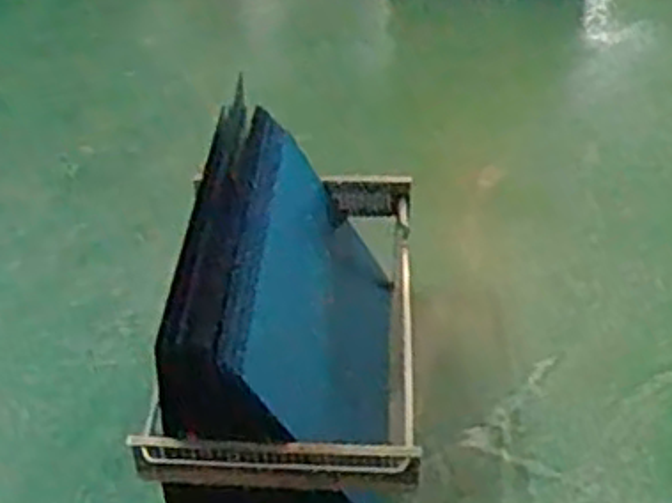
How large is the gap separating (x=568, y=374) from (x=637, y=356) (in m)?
0.139

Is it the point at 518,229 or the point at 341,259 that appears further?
the point at 518,229

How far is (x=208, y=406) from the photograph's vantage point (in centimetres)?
148.5

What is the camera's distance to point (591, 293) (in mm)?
2070

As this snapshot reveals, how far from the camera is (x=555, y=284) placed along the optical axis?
2097 mm

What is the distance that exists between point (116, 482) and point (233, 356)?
37.9 centimetres

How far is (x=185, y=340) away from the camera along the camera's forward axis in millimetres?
1421

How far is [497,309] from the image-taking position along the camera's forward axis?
203.1cm

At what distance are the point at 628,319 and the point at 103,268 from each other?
42.53 inches

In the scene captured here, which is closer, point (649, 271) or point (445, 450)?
point (445, 450)

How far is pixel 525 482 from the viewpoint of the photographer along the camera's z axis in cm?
173.5

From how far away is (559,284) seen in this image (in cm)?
209.5

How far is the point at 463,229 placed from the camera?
7.302ft

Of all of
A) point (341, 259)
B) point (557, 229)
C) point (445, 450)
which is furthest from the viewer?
point (557, 229)

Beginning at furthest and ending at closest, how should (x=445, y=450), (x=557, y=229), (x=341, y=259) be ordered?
(x=557, y=229), (x=341, y=259), (x=445, y=450)

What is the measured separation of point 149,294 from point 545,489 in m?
0.857

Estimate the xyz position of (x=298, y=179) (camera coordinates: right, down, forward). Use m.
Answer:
(-0.069, -0.133, 1.854)

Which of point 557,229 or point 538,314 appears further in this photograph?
point 557,229

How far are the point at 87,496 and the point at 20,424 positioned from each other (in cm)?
26.5

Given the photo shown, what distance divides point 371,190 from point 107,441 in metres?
0.680

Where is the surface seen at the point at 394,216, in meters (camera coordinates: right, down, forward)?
(0.113, -0.067, 1.952)

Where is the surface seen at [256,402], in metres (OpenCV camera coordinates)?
(-0.118, 0.224, 1.505)

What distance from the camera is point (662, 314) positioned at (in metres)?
1.999
